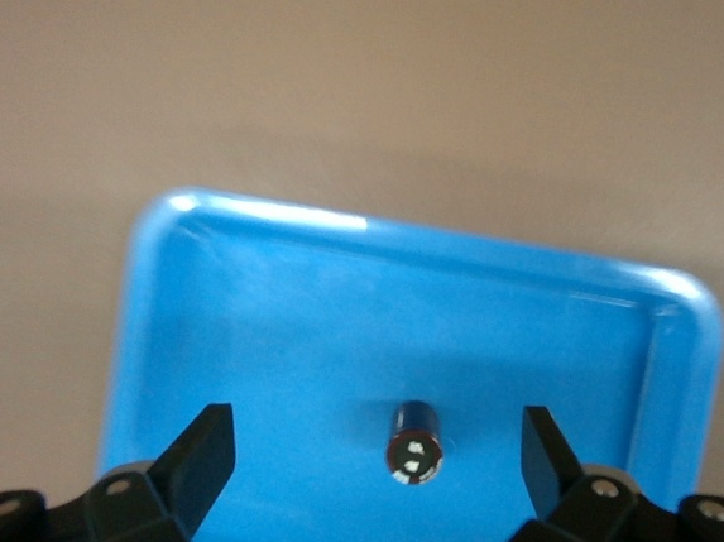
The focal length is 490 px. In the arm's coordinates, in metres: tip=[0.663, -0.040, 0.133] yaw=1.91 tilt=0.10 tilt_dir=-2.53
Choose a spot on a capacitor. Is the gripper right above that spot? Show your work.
Capacitor: at (413, 456)
Where the gripper would land: (398, 352)
Error right in the picture ≈ 0.010 m
Error up in the picture ≈ -0.045 m
Picture right, in the arm's axes = (cos(yaw), sin(yaw)) = (cos(1.91), sin(1.91)) = (-0.333, 0.943)
Picture up, in the arm's axes = (-sin(yaw), cos(yaw)) = (-0.943, -0.333)
Move = error right × picture right + error up × picture up = 0.010 × (-0.333, 0.943) + (-0.045) × (-0.943, -0.333) = (0.039, 0.024) m
Target = tip + move = (0.663, -0.040) + (0.039, 0.024) = (0.702, -0.016) m
Length of the move = √(0.039² + 0.024²) = 0.046 m
Lined up (within 0.02 m)? 0.046 ≥ 0.02, so no
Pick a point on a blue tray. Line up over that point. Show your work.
Blue tray: at (312, 319)
Where the gripper would land: (398, 352)
Error right in the picture ≈ -0.052 m
Error up in the picture ≈ 0.021 m
Picture right, in the arm's axes = (cos(yaw), sin(yaw)) = (cos(1.91), sin(1.91)) = (-0.333, 0.943)
Picture up, in the arm's axes = (-sin(yaw), cos(yaw)) = (-0.943, -0.333)
Move = error right × picture right + error up × picture up = -0.052 × (-0.333, 0.943) + 0.021 × (-0.943, -0.333) = (-0.002, -0.056) m
Target = tip + move = (0.663, -0.040) + (-0.002, -0.056) = (0.661, -0.096) m
Length of the move = √((-0.002)² + (-0.056)²) = 0.056 m
Lined up before the move (within 0.02 m)? 0.056 ≥ 0.02, so no
